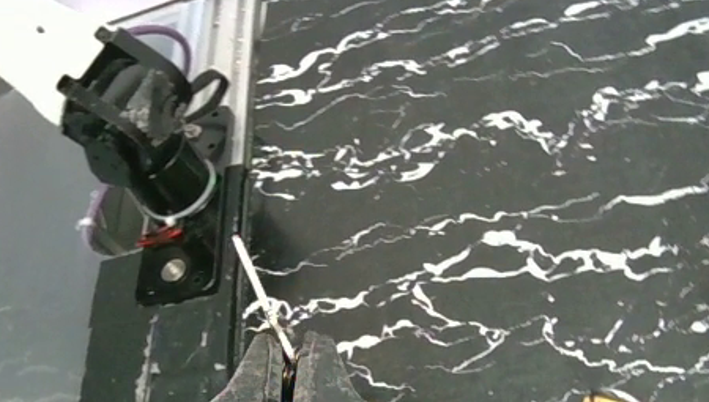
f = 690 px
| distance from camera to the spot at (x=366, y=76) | 60.0cm |
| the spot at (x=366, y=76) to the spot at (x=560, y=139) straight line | 18.4cm |
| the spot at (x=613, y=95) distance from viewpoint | 50.2cm |
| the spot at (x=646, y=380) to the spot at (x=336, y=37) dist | 41.1cm |
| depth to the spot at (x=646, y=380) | 37.1cm |
